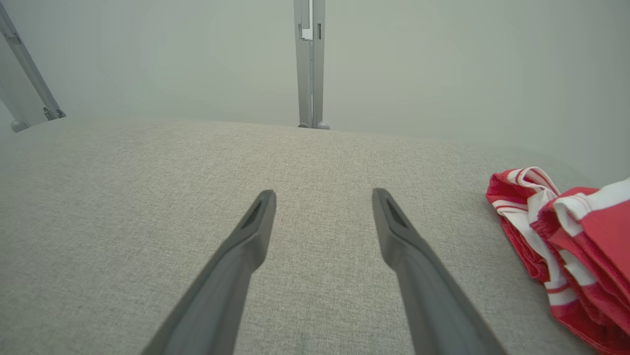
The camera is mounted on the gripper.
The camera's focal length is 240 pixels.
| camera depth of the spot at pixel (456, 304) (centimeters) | 6 |
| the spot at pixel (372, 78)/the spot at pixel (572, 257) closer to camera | spot at pixel (572, 257) |
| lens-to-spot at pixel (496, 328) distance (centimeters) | 16 |
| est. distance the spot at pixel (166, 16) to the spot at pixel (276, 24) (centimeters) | 29 |
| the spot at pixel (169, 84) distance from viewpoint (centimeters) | 71 |
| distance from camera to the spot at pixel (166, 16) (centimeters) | 61 |
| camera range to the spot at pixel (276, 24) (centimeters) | 58 |
